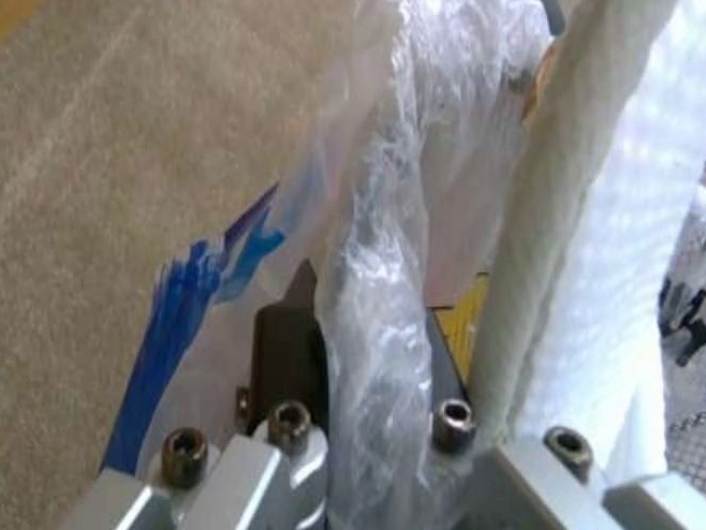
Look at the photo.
**Are the camera and the bag at (393, 267) separated by more than 250 millimeters? Reply YES or NO.**
NO

**How far does the spot at pixel (90, 346) lie from the point of view of this shot?**
About 474 millimeters

**From the camera, how far is the spot at pixel (219, 57)?**
About 774 millimeters

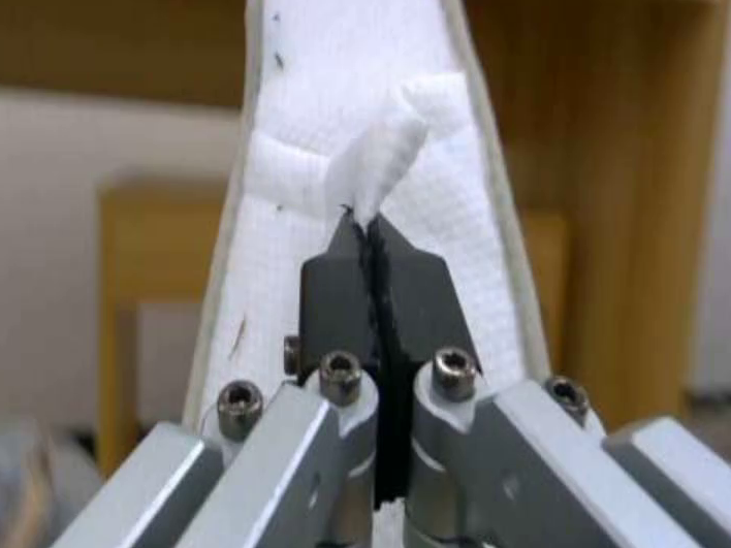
**Are the camera and the spot at pixel (634, 305) separated by more than 1000 millimeters? Reply YES or NO.**
NO

**How far does the spot at pixel (80, 132) lie from the point of view of this shot?**
About 949 millimeters

**From the camera, how far is the spot at pixel (523, 102)?**
About 869 millimeters

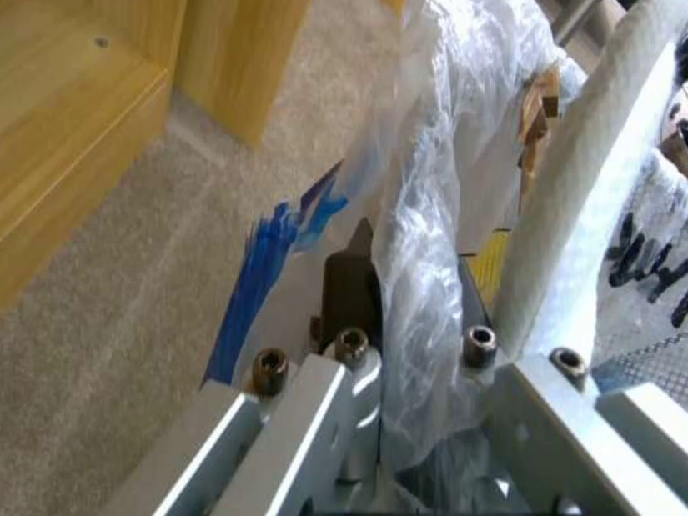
**Are the camera and the bag at (427, 281) separated by more than 40 millimeters? Reply YES or NO.**
YES

**How far does the spot at pixel (328, 279) lie from the point of view of this shot?**
About 110 millimeters

**From the camera, how far is the spot at pixel (434, 47)?**
About 123 millimeters

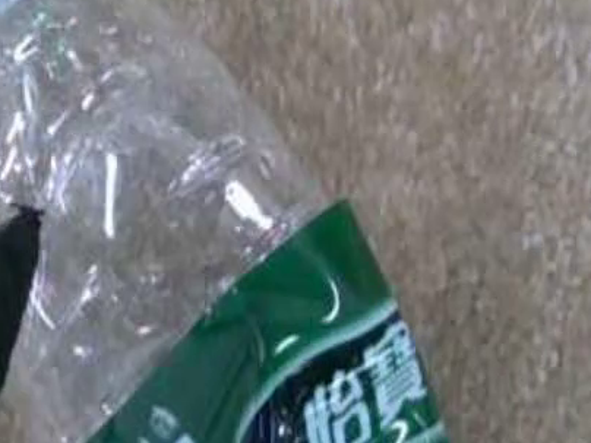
**Are the camera and the spot at pixel (537, 410) separated by more than 300 millimeters? Reply YES or NO.**
NO

**How far does the spot at pixel (435, 304) lie from the point of view of this shot?**
About 169 millimeters

**From the camera, how far is the spot at pixel (562, 158)?**
About 173 millimeters

